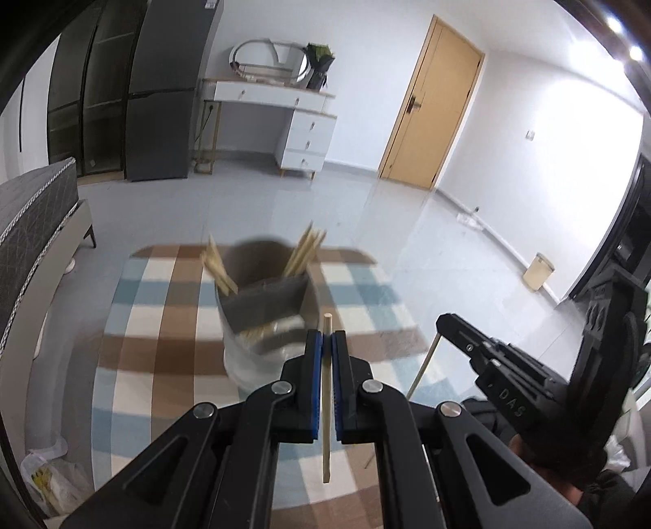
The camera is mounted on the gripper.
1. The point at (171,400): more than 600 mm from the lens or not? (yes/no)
No.
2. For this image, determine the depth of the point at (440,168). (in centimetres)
I'd estimate 281.9 cm.
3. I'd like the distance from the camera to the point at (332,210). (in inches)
It's about 64.8 in away.
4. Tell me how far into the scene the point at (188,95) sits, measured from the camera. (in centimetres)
The camera is 107.5 cm from the point at (188,95).
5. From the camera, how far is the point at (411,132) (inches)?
Close to 92.2 in.
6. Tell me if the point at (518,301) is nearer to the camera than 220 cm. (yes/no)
Yes.
